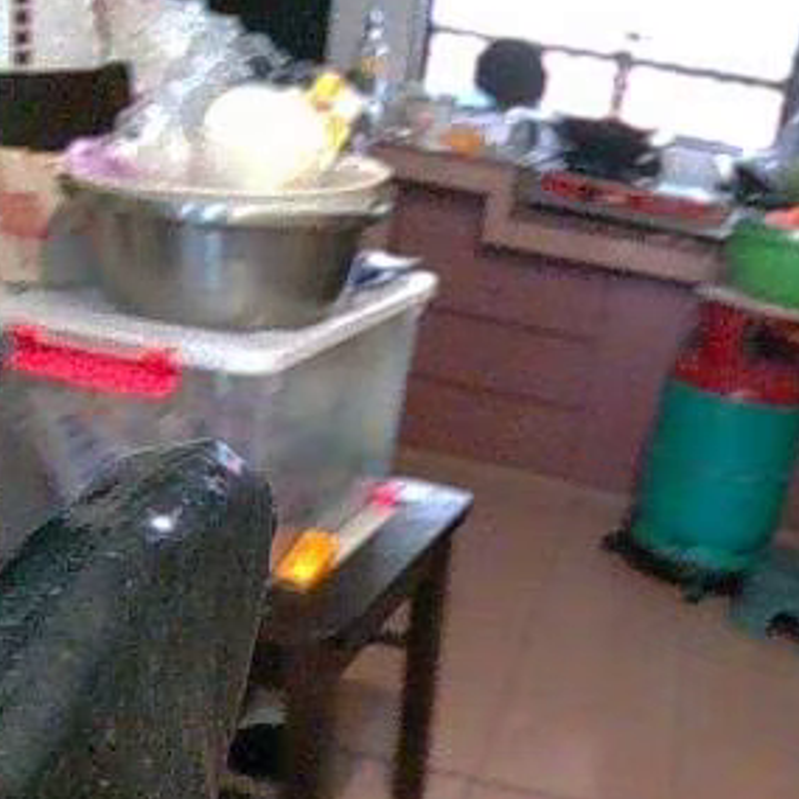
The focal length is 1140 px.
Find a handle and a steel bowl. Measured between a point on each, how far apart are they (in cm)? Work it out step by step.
Handle: at (144, 377), depth ≈ 88.7 cm
Steel bowl: at (200, 259), depth ≈ 90.8 cm
Difference in the image plane ≈ 10.3 cm
Depth difference = 90.8 - 88.7 = 2.1 cm
Distance = √(difference in the image plane² + depth difference²) = √(10.3² + 2.1²) = 10.5 cm
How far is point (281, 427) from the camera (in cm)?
93.0
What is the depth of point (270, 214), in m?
0.90
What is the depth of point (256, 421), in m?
0.89
